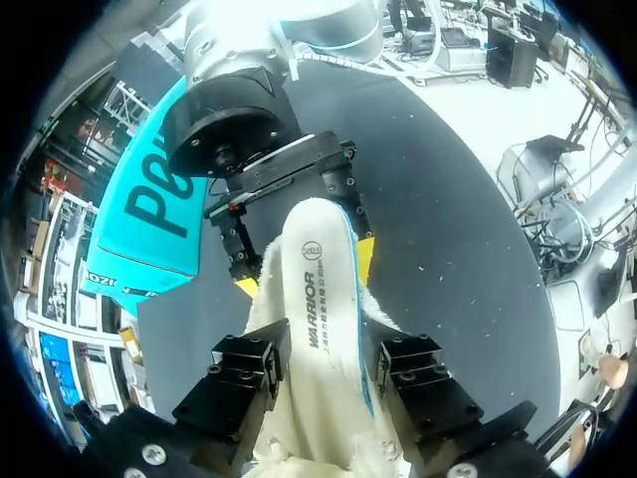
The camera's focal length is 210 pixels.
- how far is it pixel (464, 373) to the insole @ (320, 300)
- 5.4 inches
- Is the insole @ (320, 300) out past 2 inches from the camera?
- yep
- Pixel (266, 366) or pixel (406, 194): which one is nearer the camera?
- pixel (266, 366)
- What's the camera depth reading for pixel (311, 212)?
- 4.9 inches
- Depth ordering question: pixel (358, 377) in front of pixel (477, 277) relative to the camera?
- yep
